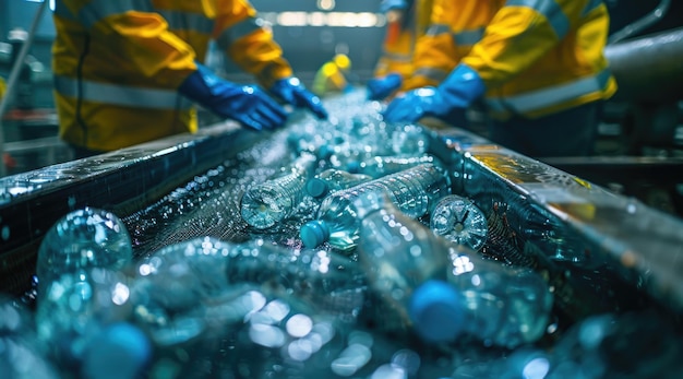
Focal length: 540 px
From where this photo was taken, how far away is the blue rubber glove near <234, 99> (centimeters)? 86.3 cm
